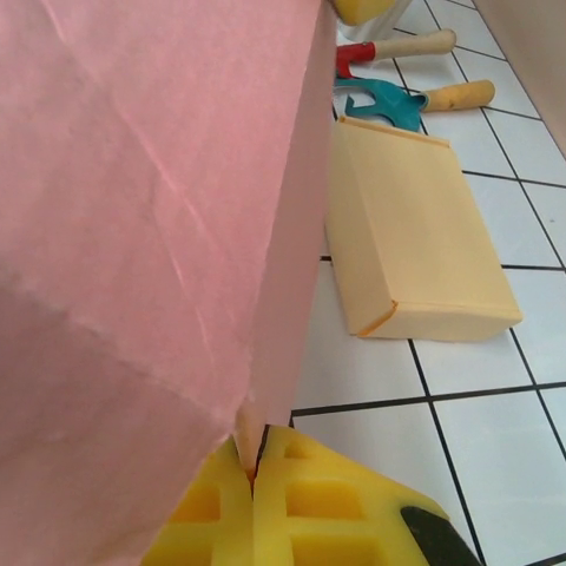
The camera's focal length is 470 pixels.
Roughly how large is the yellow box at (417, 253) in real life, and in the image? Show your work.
Physical size ≈ 15.5 cm
Endpoints: (386, 126), (439, 338)
Apparent size = √((439 - 386)² + (338 - 126)²) = 219 px
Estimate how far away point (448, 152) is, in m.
0.35
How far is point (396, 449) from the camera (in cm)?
26.7
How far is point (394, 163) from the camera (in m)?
0.32
